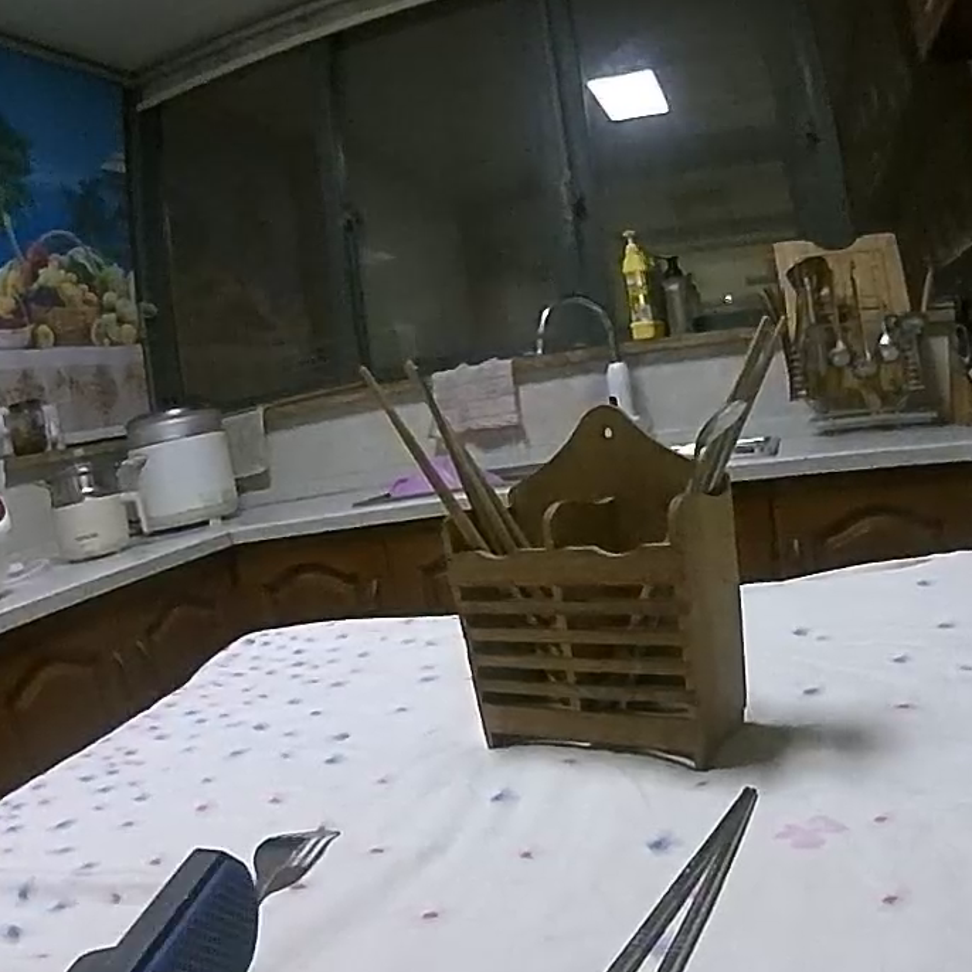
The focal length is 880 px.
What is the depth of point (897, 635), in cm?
59.3
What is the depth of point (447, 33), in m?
2.012
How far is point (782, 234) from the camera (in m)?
1.968
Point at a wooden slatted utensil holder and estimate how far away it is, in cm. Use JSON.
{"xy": [604, 648], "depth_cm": 45.1}
